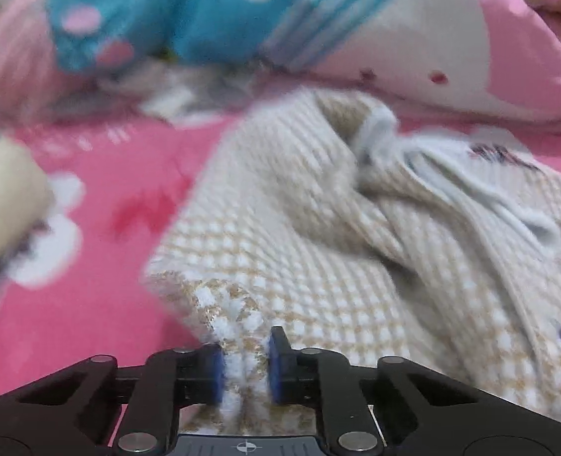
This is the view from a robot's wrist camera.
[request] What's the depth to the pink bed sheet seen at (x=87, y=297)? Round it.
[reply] Around 11 in
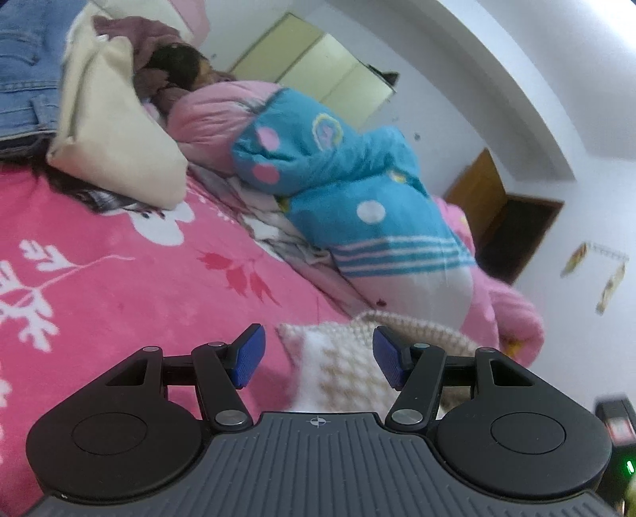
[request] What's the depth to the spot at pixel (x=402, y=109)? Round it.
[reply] Around 92 in
